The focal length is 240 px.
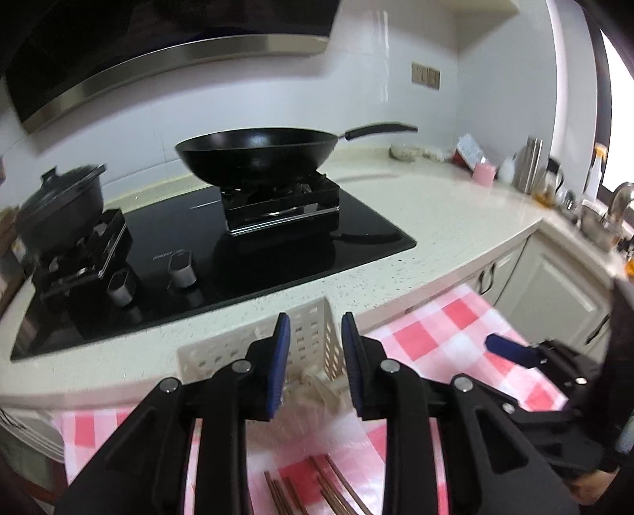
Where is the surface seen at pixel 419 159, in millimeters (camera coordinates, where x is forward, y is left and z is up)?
(873, -418, 411)

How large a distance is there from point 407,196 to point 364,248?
0.27m

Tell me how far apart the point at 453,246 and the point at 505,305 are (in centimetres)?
66.5

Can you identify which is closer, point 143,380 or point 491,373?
point 143,380

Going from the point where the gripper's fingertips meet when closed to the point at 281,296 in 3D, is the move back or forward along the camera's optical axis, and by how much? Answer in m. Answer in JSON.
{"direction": "forward", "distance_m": 0.162}

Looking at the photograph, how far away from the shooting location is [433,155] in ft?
2.89

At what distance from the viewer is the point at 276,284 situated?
1.000 feet

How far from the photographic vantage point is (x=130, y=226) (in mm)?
454

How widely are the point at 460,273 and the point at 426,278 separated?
0.291 feet

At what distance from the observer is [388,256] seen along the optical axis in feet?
1.16

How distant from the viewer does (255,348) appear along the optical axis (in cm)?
10.0

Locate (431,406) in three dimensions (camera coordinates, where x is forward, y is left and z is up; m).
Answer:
(0.062, -0.037, -0.047)

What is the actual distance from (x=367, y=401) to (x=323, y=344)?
17.8cm

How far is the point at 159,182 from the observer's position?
594 millimetres

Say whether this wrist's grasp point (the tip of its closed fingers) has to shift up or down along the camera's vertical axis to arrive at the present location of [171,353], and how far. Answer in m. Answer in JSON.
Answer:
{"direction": "down", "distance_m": 0.066}

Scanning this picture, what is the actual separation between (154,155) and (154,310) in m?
0.53

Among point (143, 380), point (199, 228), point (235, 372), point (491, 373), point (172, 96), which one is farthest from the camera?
point (172, 96)

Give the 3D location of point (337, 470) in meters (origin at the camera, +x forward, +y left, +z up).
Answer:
(0.199, -0.024, -0.234)

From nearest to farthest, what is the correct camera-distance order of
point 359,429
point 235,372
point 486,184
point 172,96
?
point 235,372
point 359,429
point 172,96
point 486,184

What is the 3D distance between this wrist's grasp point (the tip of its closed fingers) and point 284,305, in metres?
0.16

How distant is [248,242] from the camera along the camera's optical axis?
38.1cm

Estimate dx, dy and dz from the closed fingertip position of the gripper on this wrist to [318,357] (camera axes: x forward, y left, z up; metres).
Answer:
(0.109, -0.003, -0.065)

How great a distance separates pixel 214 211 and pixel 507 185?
3.391ft

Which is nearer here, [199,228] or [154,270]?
[154,270]

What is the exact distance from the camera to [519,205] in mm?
564

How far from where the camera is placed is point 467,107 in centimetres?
80.3
